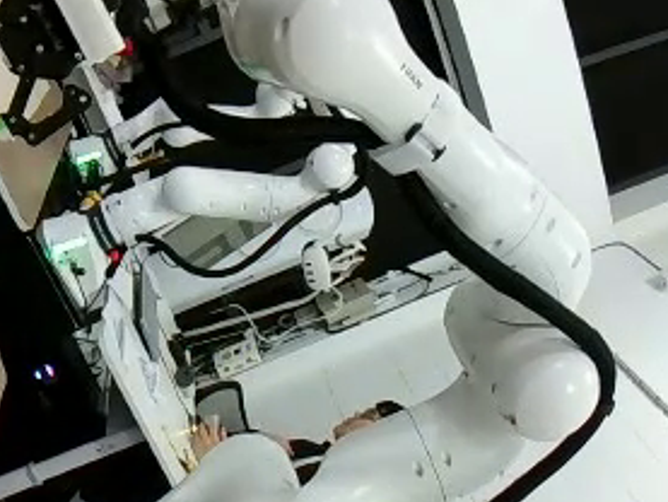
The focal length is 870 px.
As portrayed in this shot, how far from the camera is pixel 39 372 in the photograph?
2.748m

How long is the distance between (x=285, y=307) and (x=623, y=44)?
8.554 ft

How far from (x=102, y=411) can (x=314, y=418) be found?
196.4cm

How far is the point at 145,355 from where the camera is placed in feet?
7.504

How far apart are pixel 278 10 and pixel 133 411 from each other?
4.915ft

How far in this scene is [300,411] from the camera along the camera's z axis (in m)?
4.671

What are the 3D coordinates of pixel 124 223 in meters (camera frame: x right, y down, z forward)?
(-0.481, -0.070, 1.974)

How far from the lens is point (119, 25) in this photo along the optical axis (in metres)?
0.576

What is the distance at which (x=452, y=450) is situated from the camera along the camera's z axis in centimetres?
84.1

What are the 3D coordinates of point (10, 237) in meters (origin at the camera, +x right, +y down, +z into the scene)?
(-0.751, -0.045, 1.946)

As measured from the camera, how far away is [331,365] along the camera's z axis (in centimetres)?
493.6

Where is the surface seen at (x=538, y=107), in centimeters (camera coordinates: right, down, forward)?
(119.2, -85.5, 498.1)

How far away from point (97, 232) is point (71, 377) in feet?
3.412

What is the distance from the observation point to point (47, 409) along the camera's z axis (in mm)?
2748

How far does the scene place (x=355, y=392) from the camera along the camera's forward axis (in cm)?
465.5

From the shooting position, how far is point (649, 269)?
188.84 inches
